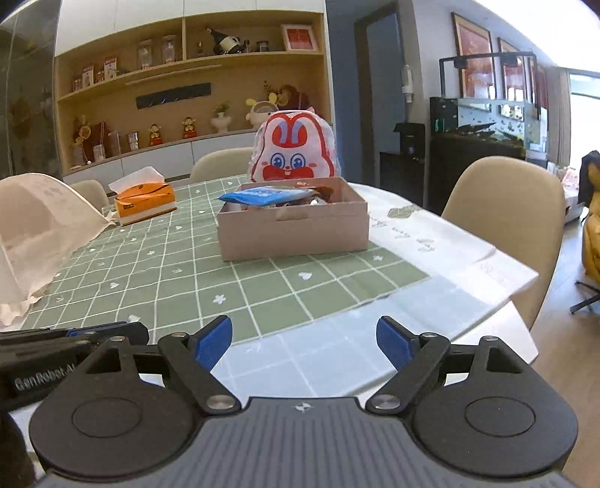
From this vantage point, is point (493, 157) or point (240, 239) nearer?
point (240, 239)

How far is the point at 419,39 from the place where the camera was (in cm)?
177.4

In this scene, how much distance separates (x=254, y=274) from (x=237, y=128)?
1558 mm

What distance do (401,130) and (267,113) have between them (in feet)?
4.612

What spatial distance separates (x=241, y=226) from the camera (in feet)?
1.154

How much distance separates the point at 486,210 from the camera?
637mm

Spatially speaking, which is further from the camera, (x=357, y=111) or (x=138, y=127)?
(x=357, y=111)

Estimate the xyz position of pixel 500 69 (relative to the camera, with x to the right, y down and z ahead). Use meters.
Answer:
(2.165, -2.019, 1.978)

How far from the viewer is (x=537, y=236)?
48.0 centimetres

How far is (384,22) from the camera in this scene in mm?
2189

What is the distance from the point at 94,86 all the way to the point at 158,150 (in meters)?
0.610

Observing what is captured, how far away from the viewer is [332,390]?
0.179 meters

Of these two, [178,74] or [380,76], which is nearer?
[178,74]

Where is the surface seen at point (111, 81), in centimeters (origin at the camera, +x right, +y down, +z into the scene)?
(-108.1, -96.5, 106.8)

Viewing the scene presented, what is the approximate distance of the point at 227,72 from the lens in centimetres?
146.6

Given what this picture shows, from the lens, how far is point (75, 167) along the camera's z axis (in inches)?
45.81

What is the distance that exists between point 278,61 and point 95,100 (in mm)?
1217

